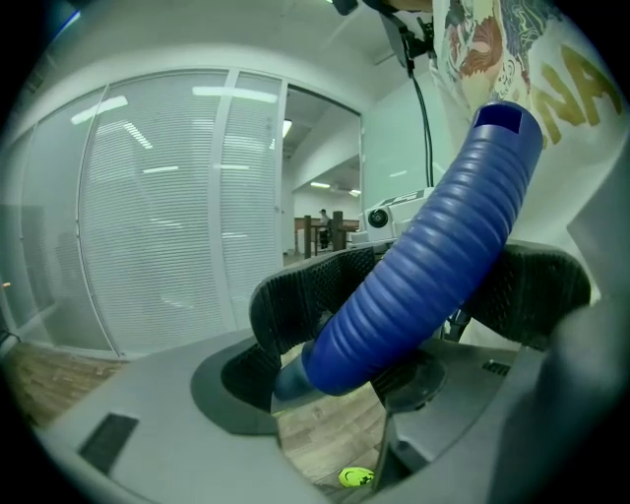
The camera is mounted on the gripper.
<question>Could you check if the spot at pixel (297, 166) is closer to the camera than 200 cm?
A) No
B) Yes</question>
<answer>A</answer>
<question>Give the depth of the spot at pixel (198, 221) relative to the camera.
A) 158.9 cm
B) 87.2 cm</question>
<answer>B</answer>
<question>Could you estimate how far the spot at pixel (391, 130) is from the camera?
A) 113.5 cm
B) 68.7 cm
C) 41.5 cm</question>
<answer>A</answer>
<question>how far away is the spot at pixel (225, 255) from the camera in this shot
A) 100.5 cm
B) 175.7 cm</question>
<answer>A</answer>
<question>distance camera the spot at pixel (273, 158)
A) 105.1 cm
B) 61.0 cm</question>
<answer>A</answer>
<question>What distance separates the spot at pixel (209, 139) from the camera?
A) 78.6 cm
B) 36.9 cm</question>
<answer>A</answer>
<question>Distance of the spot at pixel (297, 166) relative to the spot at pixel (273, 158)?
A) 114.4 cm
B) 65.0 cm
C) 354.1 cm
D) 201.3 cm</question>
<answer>C</answer>
